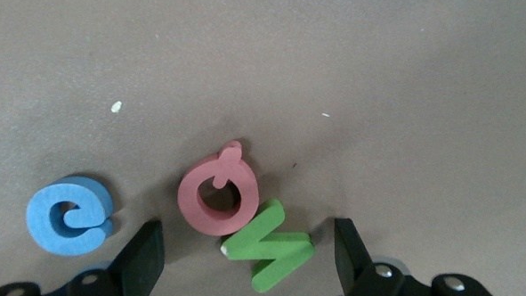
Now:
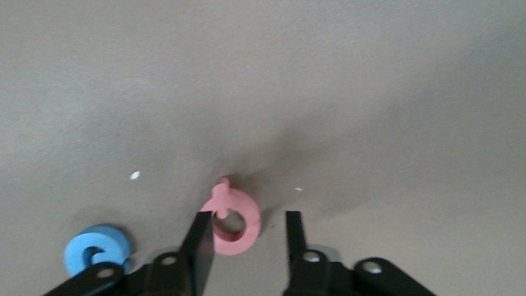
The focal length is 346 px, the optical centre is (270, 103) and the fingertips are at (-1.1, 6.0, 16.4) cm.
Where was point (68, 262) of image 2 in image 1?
[30, 224]
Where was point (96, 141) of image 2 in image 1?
[63, 62]
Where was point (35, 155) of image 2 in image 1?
out of view
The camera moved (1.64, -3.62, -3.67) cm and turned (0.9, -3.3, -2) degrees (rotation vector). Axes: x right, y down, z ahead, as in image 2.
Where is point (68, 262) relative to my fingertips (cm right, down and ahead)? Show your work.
Same point in image 1: (30, 224)
Lens distortion: small
Without the rotation = (30, 224) rotated by (-0.9, 3.3, 2) degrees = (53, 218)
Shift in y = 218 - 262 = -44 px
Pixels from centre = 218 - 103 = 115 px
Depth = (focal length * move down - pixels from centre * move ahead) / shift = (346 * (-3.62) - 115 * (-3.67)) / (-44) = (-1252.52 - (-422.05)) / (-44) = -830.47 / (-44) = 18.9 cm
Right of the camera ≈ -11.3 cm
Down from the camera ≈ 8.7 cm
From the fingertips = (right, down, depth) - fingertips = (-11.3, 8.7, 18.9) - (-1.1, 6.0, 16.4) = (-10.2, 2.7, 2.5) cm
Between the fingers? no
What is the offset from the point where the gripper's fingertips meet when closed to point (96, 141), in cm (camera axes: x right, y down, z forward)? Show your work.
Same point in image 1: (63, 62)
Lens distortion: small
Without the rotation = (63, 62) rotated by (-0.9, 3.3, 2) degrees = (91, 62)
Shift in y = 62 - 141 = -79 px
Pixels from centre = 62 - 103 = -41 px
Depth = (focal length * move down - pixels from centre * move ahead) / shift = (346 * (-3.62) - (-41) * (-3.67)) / (-79) = (-1252.52 - 150.47) / (-79) = -1402.99 / (-79) = 17.8 cm
Right of the camera = (x - centre x) * depth / focal length = (96 - 270) * 17.8 / 346 = -9.0 cm
Down from the camera = (y - centre y) * depth / focal length = (141 - 103) * 17.8 / 346 = 2.0 cm
From the fingertips = (right, down, depth) - fingertips = (-9.0, 2.0, 17.8) - (-1.1, 6.0, 16.4) = (-7.9, -4.0, 1.4) cm
Between the fingers? no
